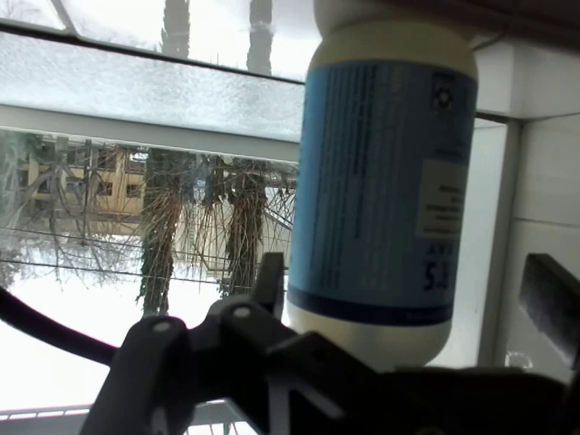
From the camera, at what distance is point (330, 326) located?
0.153 metres

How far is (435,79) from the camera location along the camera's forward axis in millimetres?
147

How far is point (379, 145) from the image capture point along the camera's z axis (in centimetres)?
14.7

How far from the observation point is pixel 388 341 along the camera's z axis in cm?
15.0

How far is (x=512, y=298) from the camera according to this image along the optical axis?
11.56 inches

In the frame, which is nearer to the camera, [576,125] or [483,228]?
[576,125]

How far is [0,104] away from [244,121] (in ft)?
0.852

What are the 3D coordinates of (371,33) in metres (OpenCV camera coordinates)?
(0.028, -0.063, 0.150)

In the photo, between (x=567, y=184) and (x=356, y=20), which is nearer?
(x=356, y=20)

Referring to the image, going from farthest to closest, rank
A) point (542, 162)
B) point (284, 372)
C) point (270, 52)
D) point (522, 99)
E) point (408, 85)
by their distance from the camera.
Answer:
point (542, 162) → point (522, 99) → point (270, 52) → point (408, 85) → point (284, 372)

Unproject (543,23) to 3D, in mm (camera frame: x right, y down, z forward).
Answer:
(93, -71, 157)

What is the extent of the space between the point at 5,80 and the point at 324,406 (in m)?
0.357

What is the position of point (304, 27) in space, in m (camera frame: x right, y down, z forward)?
(0.006, -0.073, 0.169)

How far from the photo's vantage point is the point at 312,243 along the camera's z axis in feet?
0.515

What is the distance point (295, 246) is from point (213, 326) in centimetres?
5.7

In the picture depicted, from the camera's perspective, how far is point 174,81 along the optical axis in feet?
0.907

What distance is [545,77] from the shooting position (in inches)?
7.79

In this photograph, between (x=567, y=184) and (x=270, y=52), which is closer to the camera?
(x=270, y=52)

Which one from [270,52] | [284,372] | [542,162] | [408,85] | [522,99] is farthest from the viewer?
[542,162]

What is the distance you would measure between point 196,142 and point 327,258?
1.379ft

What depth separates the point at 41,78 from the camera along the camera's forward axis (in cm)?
30.9

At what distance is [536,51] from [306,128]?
9.4cm

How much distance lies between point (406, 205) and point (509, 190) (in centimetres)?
18.9
